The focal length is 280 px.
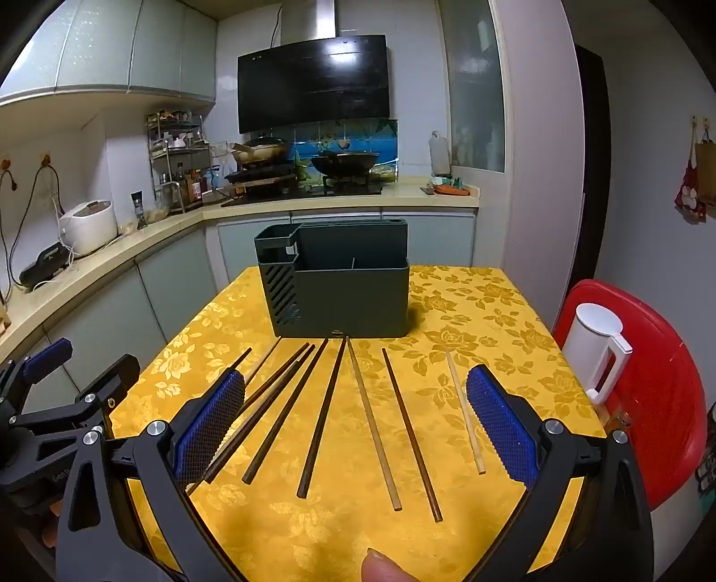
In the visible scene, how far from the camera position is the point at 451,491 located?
0.193m

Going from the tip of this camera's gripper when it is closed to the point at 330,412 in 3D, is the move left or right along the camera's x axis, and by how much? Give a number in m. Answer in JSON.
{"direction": "left", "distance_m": 0.029}

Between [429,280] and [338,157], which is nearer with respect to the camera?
[429,280]

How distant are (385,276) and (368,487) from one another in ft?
0.836

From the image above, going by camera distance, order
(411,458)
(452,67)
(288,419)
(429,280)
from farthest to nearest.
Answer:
1. (452,67)
2. (429,280)
3. (288,419)
4. (411,458)

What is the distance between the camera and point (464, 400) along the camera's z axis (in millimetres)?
287

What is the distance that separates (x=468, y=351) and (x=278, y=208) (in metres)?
0.936

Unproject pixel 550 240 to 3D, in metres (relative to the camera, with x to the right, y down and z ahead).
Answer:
(0.649, -0.180, 0.740)

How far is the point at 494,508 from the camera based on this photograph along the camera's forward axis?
16.6 centimetres

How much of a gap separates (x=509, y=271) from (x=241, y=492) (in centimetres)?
91.0

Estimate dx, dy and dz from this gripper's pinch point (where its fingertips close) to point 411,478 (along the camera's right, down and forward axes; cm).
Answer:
(5.1, 13.5, 8.2)

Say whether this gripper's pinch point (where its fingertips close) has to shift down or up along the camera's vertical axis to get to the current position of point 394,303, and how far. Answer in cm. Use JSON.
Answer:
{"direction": "up", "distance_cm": 2.4}

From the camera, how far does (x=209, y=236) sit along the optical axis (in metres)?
1.130

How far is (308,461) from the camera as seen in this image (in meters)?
0.231

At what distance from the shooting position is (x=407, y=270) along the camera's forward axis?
360 millimetres

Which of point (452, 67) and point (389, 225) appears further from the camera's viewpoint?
point (452, 67)

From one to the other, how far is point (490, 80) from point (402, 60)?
0.782 metres

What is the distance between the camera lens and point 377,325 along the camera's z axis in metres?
0.402

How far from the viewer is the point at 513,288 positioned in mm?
528

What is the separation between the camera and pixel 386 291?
0.373 metres

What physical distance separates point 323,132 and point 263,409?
1.512 metres

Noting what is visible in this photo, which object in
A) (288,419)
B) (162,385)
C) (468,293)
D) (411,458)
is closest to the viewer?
(411,458)

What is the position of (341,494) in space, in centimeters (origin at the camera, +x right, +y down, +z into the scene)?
(-1.2, 18.1, 20.0)

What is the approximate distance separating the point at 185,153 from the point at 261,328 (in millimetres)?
1437

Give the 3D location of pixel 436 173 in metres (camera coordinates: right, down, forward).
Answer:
(0.441, -0.652, 1.347)

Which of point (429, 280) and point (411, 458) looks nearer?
point (411, 458)

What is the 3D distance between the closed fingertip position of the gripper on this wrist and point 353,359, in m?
0.248
